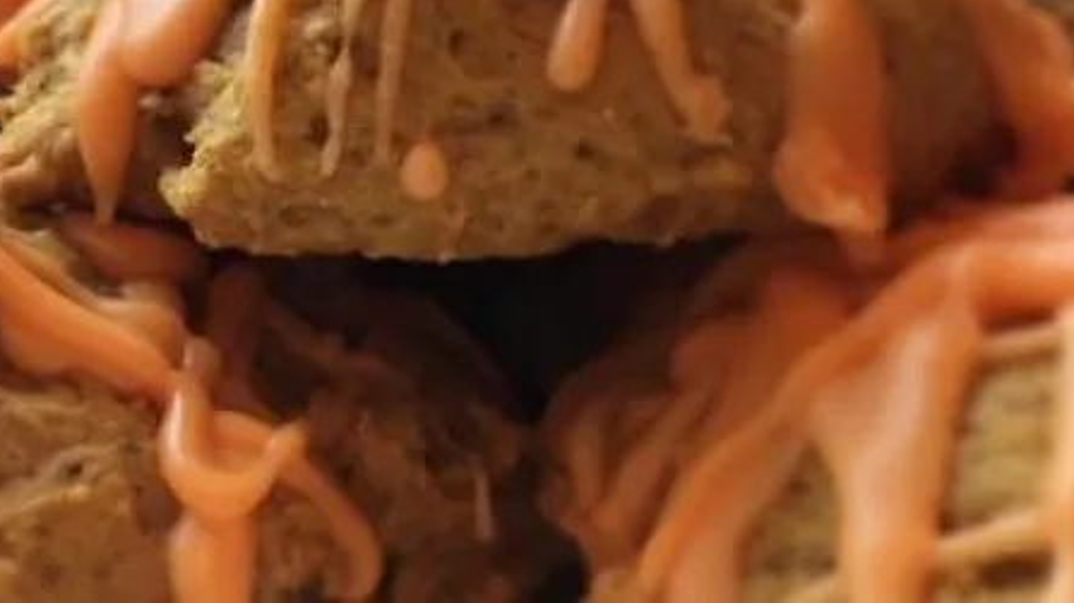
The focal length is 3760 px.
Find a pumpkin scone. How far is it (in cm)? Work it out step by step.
Position in the image: (515, 20)
Opposite edges: (6, 30), (1063, 39)
Size in pixels = sqrt((1063 - 6)^2 + (39 - 30)^2) = 1057 px
Physical size: about 7.8 cm
Distance = focal length * physical size / size in pixels = 3760 * 7.8 / 1057 = 27.7 cm
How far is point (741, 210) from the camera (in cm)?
27.5
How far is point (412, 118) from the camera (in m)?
0.27
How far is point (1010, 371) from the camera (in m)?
0.27
